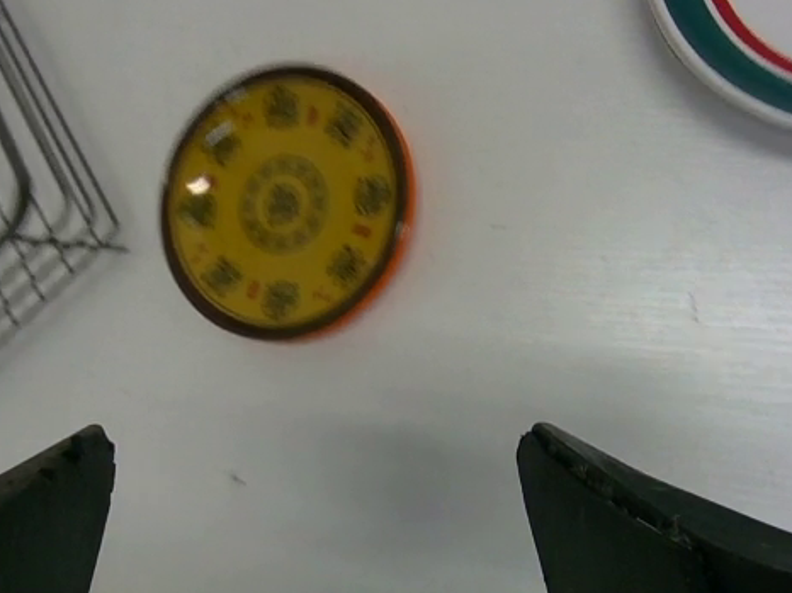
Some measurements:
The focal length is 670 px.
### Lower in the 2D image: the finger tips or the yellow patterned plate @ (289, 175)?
In the 2D image, the finger tips appear lower than the yellow patterned plate @ (289, 175).

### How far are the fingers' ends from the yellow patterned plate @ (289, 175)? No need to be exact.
246 mm in a straight line.

